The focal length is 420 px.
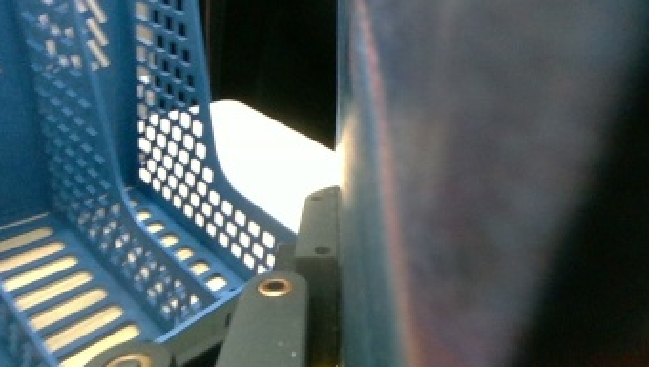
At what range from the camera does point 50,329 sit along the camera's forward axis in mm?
298

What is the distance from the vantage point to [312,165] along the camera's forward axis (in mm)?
596

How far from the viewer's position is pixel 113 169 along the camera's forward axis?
0.283 metres

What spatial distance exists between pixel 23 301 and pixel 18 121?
14.3 centimetres

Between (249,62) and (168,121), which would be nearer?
(168,121)

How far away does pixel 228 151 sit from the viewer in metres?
0.575

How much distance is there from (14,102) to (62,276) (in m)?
0.143

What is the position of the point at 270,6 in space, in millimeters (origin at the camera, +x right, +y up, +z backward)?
(-188, 612, -1455)

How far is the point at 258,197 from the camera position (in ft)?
1.642

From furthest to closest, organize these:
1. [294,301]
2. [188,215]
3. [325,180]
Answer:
[325,180] > [188,215] > [294,301]

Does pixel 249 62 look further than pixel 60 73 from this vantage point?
Yes

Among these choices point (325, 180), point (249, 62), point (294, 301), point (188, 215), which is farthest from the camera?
point (249, 62)

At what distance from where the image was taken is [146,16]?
0.359 m

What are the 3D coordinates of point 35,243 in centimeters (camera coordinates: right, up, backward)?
(-25.1, -5.2, -36.2)

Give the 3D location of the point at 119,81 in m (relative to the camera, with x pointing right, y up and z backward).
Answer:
(-0.192, 0.096, -0.395)

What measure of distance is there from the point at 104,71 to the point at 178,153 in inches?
3.90

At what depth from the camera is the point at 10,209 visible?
1.218ft

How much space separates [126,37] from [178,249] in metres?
0.198

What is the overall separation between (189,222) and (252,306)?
354 mm

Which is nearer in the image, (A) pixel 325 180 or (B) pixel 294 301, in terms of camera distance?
(B) pixel 294 301

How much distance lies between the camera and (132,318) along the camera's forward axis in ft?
1.044

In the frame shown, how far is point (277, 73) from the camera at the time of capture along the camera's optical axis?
59.00 inches

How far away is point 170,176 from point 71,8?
181 millimetres
